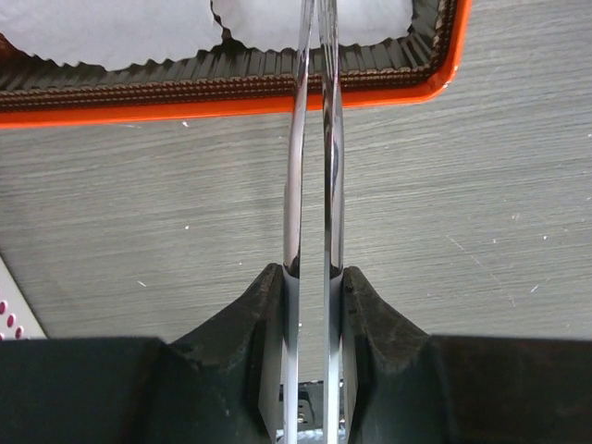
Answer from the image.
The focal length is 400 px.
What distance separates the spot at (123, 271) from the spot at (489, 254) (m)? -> 0.258
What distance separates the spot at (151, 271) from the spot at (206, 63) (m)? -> 0.175
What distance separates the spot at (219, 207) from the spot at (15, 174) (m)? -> 0.114
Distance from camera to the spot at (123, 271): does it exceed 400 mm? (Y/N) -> N
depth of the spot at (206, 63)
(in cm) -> 15.7
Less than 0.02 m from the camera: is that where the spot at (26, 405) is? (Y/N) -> N
